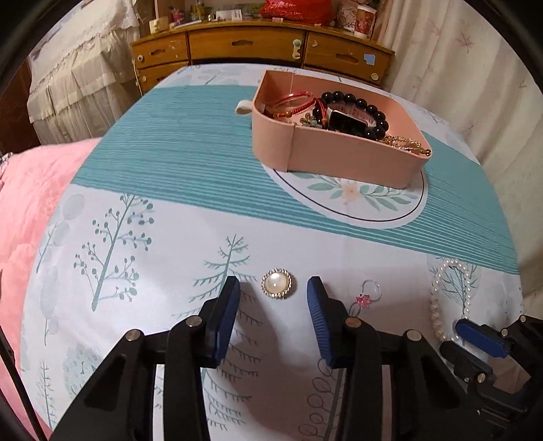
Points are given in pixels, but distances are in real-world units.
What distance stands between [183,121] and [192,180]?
109mm

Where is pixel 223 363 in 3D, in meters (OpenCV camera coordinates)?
(-0.028, 0.081, 0.106)

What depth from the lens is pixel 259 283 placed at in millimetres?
132

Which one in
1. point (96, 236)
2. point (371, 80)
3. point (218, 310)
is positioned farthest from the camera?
point (371, 80)

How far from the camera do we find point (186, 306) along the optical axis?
0.122 metres

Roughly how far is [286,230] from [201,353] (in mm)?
105

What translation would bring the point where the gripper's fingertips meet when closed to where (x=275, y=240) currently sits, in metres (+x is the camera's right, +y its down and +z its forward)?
(0.004, -0.028, 0.017)

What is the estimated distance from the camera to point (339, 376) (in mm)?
104

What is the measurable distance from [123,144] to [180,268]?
0.191 meters

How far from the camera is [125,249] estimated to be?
0.136 metres

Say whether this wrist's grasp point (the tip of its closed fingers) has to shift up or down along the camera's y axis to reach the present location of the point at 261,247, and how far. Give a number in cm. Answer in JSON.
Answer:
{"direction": "up", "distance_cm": 2.3}

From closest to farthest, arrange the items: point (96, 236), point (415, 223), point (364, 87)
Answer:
point (96, 236)
point (415, 223)
point (364, 87)

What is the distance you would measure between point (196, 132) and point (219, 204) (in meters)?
0.107

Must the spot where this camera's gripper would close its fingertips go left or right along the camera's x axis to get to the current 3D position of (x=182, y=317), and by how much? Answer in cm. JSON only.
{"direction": "left", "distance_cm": 5.6}

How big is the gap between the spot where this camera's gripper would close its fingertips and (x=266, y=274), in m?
0.008

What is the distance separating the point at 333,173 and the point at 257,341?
0.148 meters

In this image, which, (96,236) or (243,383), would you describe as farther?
(96,236)

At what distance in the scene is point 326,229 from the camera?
6.03 inches

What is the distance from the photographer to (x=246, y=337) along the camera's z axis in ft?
0.378

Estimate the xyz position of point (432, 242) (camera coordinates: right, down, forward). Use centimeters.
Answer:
(15.4, 1.1, 15.4)

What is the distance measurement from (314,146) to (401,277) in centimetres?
12.4

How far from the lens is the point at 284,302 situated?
0.127 m

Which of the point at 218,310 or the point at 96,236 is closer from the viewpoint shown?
the point at 218,310

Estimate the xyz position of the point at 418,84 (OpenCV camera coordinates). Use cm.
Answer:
(44.8, -44.2, 39.1)

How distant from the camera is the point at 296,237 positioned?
149mm

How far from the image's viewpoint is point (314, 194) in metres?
0.169

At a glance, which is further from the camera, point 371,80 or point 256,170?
point 371,80
